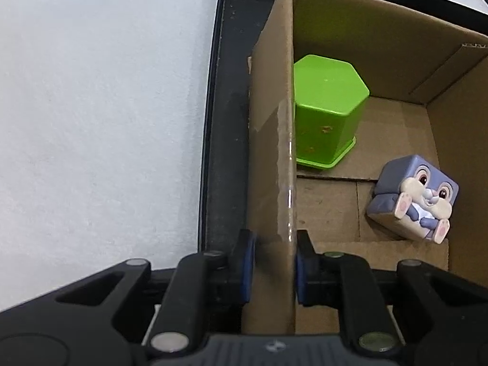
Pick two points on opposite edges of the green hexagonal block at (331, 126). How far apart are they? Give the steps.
Actual span ≈ 7.1 cm
Opposite edges: (331, 58), (331, 167)
Apparent span = 167 - 58 = 109 px
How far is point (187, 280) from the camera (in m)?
0.086
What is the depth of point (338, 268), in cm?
9.8
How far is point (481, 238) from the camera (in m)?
0.209
